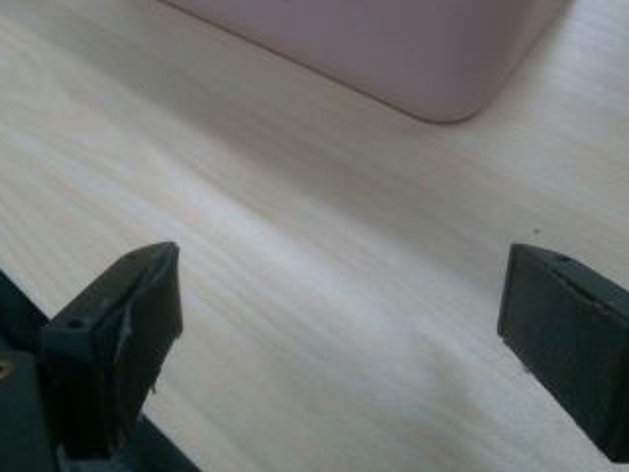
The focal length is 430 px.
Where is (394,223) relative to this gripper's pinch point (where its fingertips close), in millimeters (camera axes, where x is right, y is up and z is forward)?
(23, 11, 37)

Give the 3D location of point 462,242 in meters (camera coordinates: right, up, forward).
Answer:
(0.050, -0.002, 0.145)

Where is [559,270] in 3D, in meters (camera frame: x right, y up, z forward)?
(0.046, -0.007, 0.082)

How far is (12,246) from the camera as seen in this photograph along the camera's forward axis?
153 millimetres

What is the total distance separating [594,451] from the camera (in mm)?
113

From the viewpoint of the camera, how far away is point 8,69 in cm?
20.2

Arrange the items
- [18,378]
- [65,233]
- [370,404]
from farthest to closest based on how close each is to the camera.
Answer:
[65,233]
[370,404]
[18,378]

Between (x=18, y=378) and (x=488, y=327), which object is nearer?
(x=18, y=378)

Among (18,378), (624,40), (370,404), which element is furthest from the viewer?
(624,40)

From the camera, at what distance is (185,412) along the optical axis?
0.402ft

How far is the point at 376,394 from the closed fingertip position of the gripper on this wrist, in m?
0.04

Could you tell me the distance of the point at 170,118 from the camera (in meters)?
0.18

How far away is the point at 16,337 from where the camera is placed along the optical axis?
0.26m

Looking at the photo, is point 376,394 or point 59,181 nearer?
point 376,394

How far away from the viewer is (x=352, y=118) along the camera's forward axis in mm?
174

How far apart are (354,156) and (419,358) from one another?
0.08 metres

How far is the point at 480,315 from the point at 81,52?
215mm

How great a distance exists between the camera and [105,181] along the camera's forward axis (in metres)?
0.17

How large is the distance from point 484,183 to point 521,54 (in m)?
0.06

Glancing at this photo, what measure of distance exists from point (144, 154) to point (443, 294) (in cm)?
12.6

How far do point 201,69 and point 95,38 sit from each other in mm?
65

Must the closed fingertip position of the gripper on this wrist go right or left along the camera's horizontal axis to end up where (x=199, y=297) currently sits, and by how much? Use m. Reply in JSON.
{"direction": "left", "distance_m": 0.043}

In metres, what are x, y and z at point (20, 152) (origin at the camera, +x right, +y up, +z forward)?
(-0.125, 0.035, 0.176)

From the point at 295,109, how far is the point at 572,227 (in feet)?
0.37

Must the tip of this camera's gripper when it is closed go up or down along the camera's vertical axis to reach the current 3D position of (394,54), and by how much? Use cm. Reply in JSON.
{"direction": "up", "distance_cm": 7.1}

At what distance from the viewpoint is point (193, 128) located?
0.18m

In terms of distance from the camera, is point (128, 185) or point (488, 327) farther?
point (128, 185)
